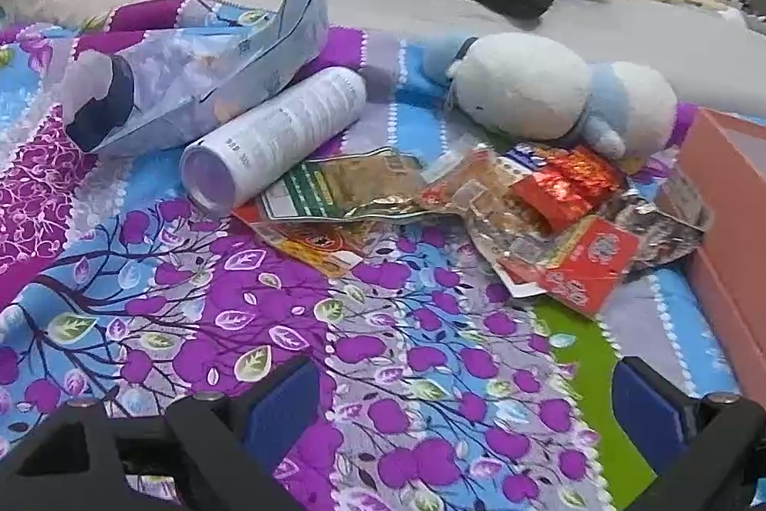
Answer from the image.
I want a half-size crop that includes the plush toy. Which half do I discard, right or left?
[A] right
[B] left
[B]
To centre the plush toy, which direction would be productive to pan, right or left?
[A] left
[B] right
[B]
